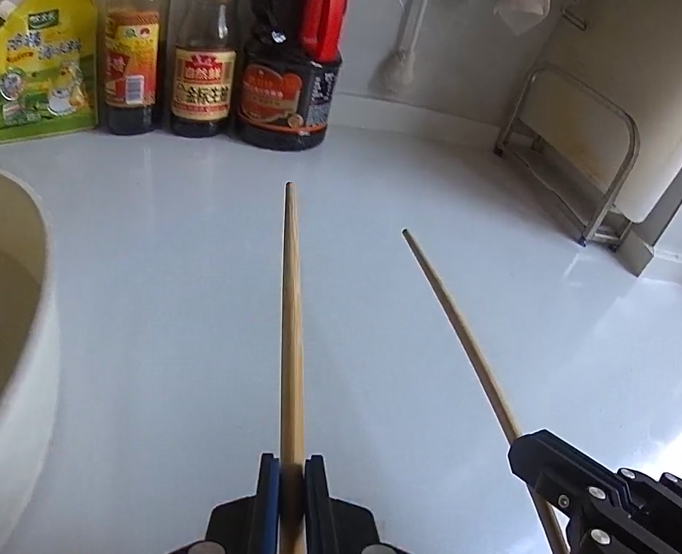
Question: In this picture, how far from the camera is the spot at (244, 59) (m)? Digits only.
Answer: 0.419

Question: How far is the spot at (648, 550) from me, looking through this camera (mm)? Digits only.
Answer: 91

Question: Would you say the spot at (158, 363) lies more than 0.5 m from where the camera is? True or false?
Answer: false

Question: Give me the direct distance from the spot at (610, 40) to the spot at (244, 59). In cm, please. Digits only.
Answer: 43.3

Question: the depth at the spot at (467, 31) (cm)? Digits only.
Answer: 50.4

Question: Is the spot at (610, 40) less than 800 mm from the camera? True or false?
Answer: true

